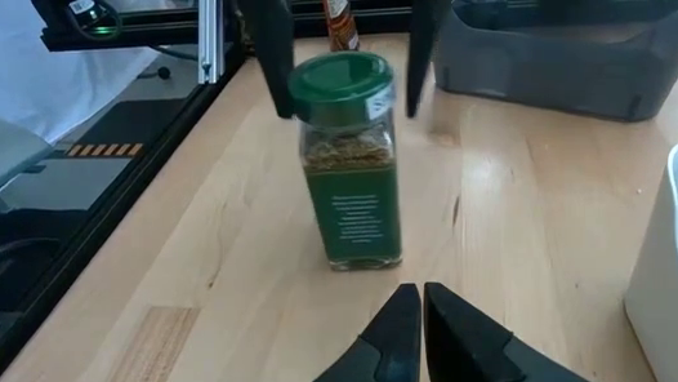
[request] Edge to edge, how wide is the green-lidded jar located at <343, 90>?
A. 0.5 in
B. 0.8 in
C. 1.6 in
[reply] C.
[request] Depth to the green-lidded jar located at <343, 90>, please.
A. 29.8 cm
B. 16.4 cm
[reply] B.
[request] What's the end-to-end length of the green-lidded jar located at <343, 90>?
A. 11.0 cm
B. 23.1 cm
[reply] A.
